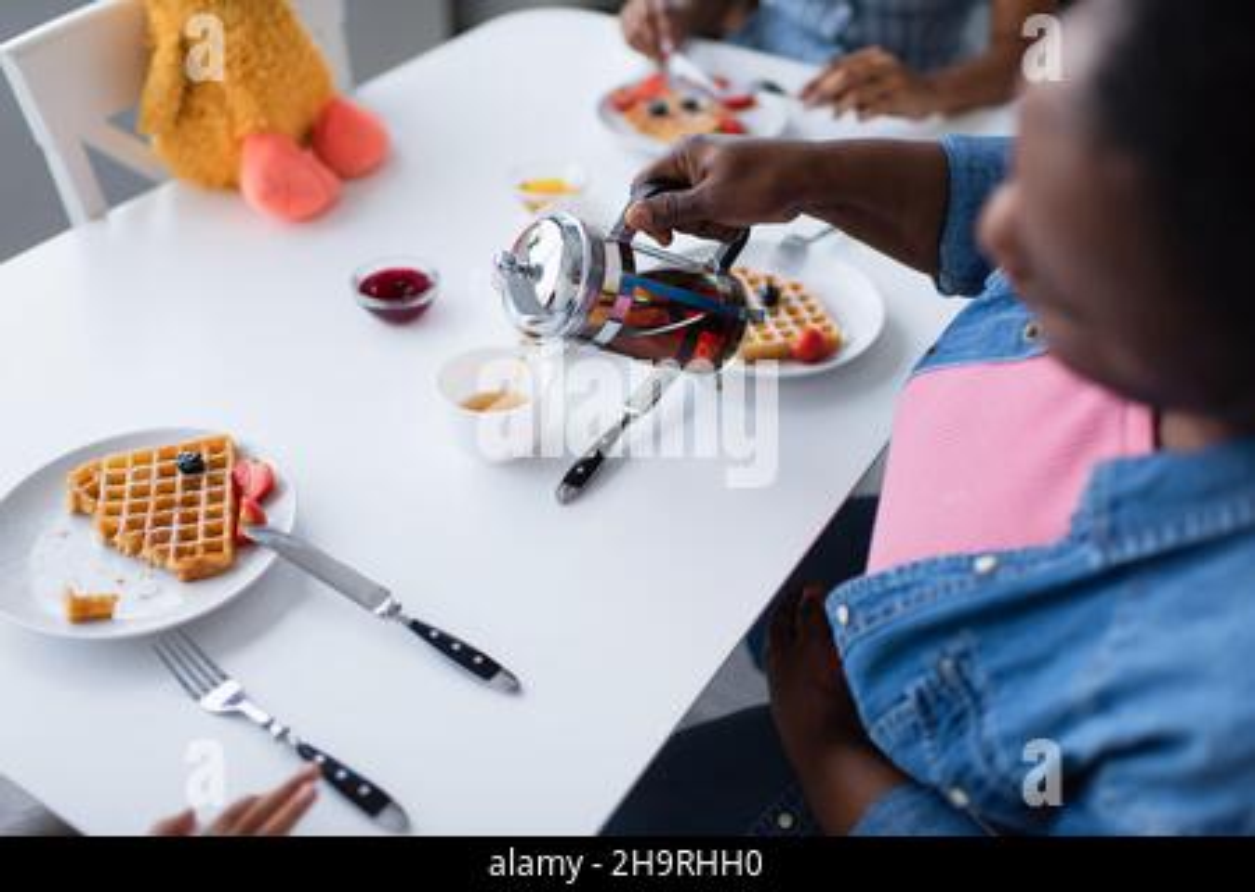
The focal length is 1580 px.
The object referred to as the white plate @ <648, 146> is roughly 18cm long.
The estimate for the length of the glass teapot is 18cm.
The segment joining the white plate @ <648, 146> and the metal fork @ <241, 703> has a length of 73cm.
Side to side, the width of the table knife @ <383, 606> is about 2cm.
To fit around the glass teapot, the fingers should spread 12cm.
